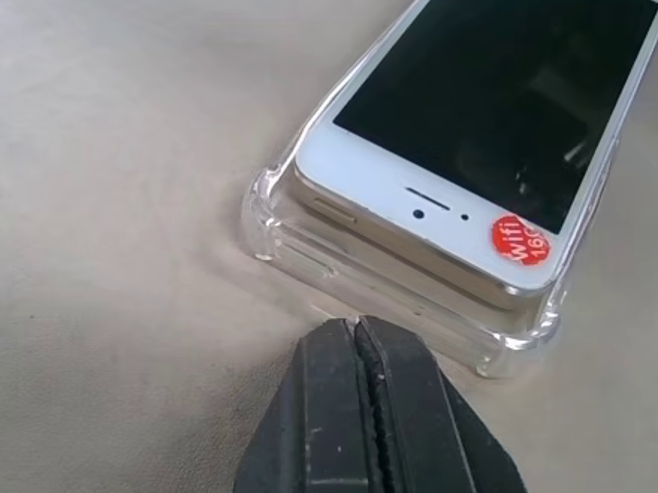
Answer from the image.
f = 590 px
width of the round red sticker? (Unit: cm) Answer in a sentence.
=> It's about 1.1cm across.
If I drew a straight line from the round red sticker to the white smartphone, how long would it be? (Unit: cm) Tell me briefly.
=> About 3.9cm apart.
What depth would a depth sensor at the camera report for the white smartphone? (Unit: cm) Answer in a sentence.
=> It's roughly 12.8cm from the lens.
